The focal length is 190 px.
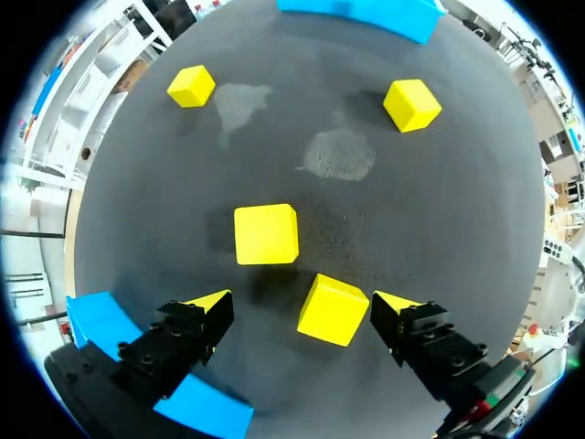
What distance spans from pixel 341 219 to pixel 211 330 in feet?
0.33

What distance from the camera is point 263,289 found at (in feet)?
0.41

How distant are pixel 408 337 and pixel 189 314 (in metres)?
0.09

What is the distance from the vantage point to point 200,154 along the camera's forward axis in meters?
0.13

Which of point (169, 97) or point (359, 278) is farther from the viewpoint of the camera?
point (169, 97)

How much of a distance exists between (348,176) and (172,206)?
0.14m

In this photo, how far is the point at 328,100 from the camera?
13.1 cm

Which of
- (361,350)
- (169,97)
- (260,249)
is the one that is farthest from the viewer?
(169,97)

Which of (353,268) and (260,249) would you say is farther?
(353,268)

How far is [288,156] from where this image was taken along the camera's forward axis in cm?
12.9

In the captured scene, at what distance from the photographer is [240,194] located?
12.9 centimetres

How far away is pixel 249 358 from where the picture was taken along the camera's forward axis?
0.12 m

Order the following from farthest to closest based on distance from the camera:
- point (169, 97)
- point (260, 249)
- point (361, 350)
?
point (169, 97) > point (361, 350) > point (260, 249)

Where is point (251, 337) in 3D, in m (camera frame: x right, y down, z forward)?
(-0.037, 0.083, 0.121)

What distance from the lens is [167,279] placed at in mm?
128

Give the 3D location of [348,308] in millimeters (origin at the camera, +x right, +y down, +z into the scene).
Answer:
(24, 44, 90)

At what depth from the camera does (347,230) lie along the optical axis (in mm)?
123

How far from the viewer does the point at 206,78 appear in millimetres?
122

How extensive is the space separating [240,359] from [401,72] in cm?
30.1

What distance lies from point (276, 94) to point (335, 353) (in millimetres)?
209

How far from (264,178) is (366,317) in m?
0.12

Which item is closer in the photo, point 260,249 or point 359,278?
point 260,249

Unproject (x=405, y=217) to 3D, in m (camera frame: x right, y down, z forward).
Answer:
(0.073, -0.005, 0.121)
